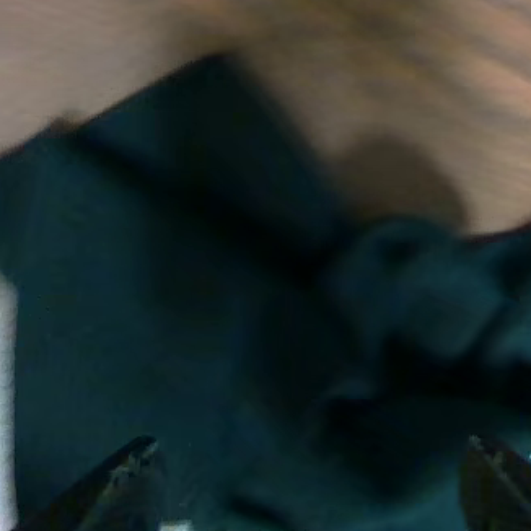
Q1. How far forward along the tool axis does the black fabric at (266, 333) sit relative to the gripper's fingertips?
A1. Around 0.068 m.

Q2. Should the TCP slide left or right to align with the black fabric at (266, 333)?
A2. Left.

